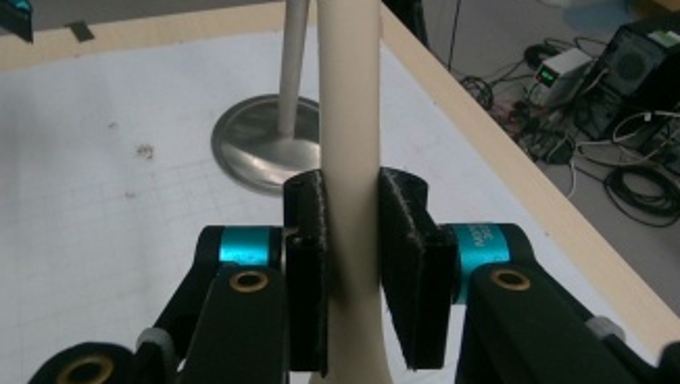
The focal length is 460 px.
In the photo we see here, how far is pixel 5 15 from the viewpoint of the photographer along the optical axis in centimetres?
32.3

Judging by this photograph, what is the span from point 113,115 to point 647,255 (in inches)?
58.19

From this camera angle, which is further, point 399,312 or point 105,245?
point 105,245

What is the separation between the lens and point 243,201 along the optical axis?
41.7cm

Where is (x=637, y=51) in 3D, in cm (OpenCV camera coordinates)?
(90.5, -43.2, 145.3)

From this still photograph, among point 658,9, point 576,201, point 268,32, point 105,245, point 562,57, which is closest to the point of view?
point 105,245

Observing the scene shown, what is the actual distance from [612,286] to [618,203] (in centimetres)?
123.5

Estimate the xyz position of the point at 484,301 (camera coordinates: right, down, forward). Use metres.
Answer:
(0.020, 0.015, 0.065)

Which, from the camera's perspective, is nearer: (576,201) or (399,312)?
(399,312)

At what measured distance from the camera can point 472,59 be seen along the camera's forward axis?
1911 millimetres

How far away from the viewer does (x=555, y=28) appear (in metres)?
2.196

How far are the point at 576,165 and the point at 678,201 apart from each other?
0.315 meters

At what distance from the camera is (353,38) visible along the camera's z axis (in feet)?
0.311

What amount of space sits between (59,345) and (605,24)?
2.662 metres

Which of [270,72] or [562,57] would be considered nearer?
[270,72]

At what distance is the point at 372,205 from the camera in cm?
10.5

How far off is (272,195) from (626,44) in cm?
149.2

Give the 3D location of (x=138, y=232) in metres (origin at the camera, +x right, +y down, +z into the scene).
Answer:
(-0.173, 0.035, 0.377)

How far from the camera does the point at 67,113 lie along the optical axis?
451 millimetres

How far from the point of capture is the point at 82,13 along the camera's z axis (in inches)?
64.46

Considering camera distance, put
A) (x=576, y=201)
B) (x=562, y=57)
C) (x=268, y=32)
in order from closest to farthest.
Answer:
(x=268, y=32)
(x=576, y=201)
(x=562, y=57)

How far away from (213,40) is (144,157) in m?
0.215

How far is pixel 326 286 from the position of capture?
80 millimetres
